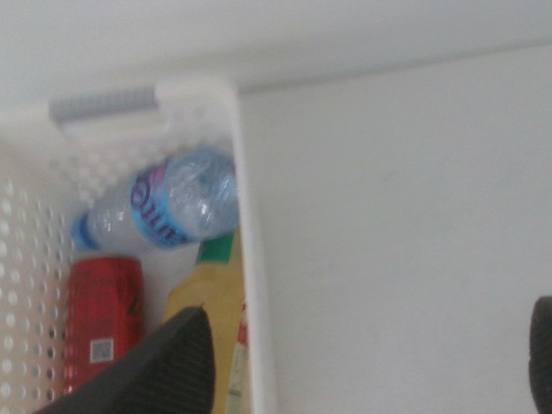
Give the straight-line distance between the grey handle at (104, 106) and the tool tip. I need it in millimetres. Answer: Close to 315mm.
